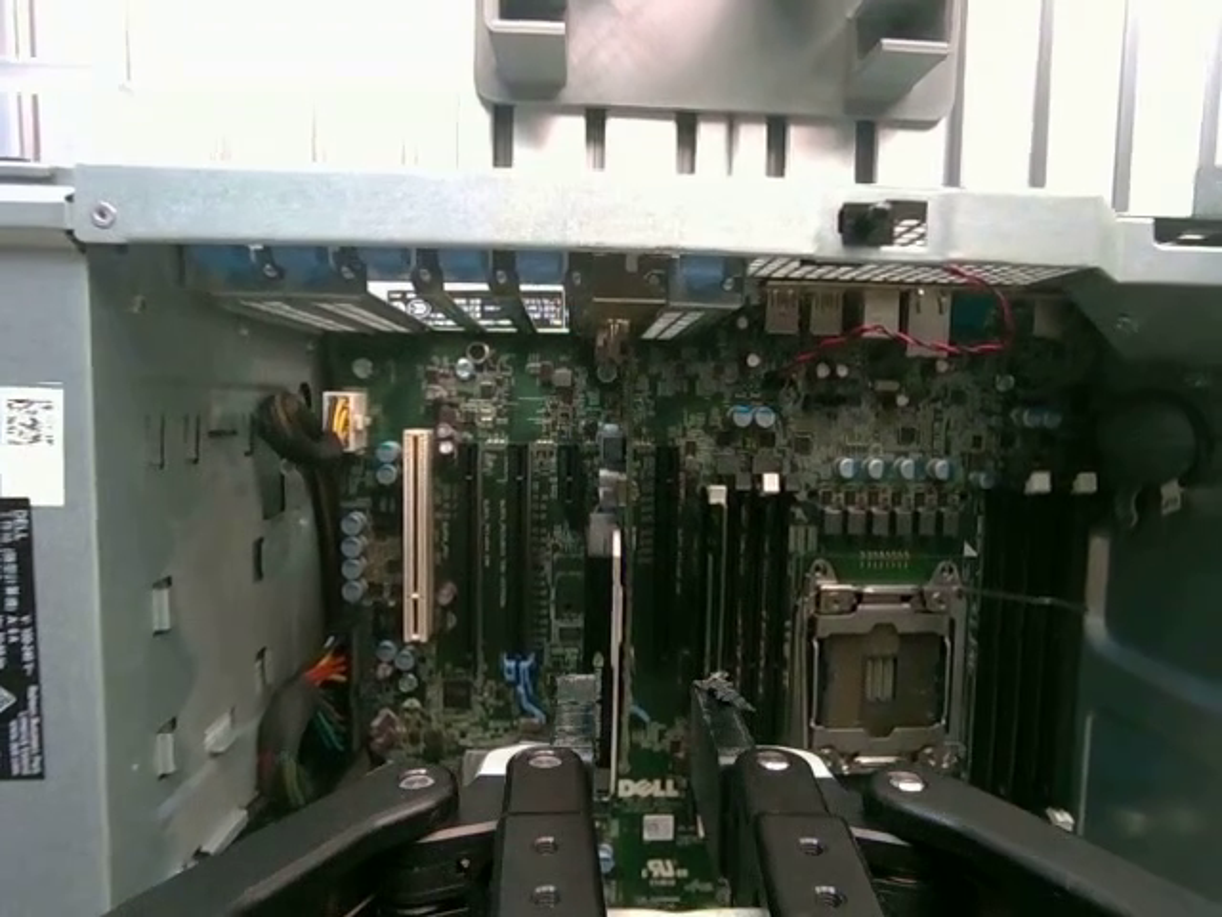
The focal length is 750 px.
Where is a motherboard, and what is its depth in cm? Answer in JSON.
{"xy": [608, 516], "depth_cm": 25.6}
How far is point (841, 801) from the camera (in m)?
0.099
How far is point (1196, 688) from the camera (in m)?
0.272
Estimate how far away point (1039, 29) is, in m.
0.333
